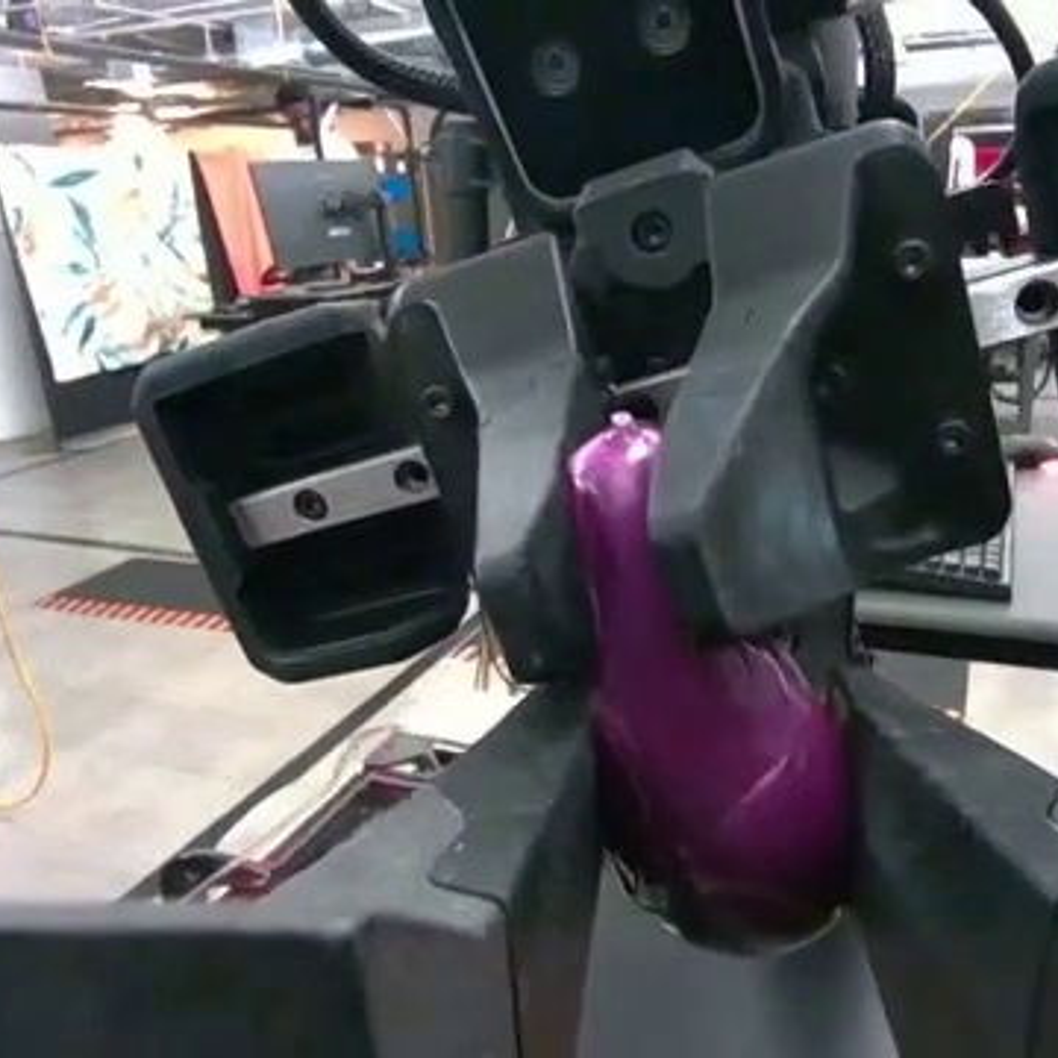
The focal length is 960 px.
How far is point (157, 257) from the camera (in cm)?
494.2
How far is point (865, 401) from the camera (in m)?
0.132
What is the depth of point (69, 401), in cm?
484.8
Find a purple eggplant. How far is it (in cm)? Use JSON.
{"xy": [697, 706], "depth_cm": 8.6}
